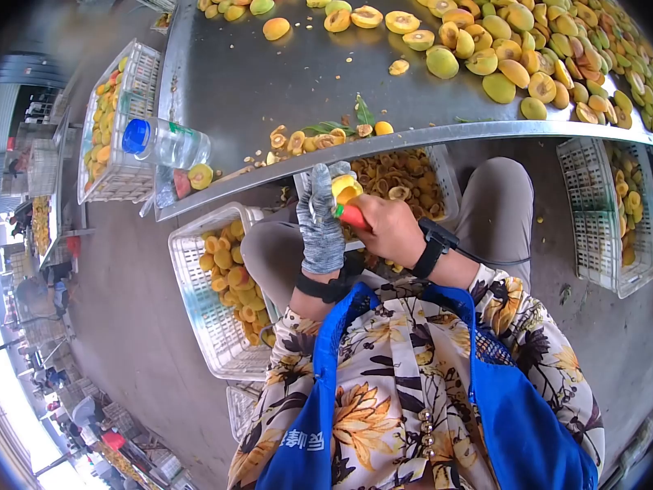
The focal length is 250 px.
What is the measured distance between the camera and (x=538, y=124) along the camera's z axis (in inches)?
10.63

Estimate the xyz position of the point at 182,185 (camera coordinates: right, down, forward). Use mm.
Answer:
(-312, -132, 468)

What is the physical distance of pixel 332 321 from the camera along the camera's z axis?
10.73 inches

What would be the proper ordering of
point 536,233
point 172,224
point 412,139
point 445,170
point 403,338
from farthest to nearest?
1. point 172,224
2. point 536,233
3. point 445,170
4. point 412,139
5. point 403,338

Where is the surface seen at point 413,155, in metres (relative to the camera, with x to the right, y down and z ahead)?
(0.251, -0.260, 0.662)

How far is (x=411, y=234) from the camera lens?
286mm

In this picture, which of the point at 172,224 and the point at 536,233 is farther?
the point at 172,224

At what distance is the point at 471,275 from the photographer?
0.902 ft

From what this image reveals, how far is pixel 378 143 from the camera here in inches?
13.86

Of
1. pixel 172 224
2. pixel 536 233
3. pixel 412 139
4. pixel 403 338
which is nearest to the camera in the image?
pixel 403 338

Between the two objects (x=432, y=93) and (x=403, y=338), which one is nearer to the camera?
(x=403, y=338)

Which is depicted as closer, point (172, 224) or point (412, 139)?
point (412, 139)

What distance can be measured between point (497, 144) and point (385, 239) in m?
0.710

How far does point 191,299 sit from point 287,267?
0.544m

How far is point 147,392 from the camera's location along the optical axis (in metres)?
1.418

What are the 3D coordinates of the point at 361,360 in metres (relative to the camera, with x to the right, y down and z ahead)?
(0.039, 0.130, 0.261)

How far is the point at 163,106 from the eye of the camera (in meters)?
0.513

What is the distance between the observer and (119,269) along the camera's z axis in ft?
4.254

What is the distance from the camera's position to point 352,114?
407mm

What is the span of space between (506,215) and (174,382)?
74.04 inches

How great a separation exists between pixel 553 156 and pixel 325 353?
1.011 meters

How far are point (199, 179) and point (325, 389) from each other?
477 mm

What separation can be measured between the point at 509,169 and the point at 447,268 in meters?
0.215
